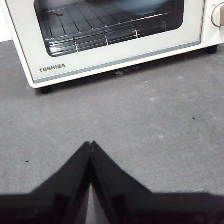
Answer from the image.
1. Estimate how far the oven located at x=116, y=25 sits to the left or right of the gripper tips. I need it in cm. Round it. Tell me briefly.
Looks like 4 cm right.
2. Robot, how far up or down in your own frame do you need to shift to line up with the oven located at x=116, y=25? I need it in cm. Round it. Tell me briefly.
Estimate: 6 cm up.
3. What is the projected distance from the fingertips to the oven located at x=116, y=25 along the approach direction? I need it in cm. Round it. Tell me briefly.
Roughly 26 cm ahead of the tips.
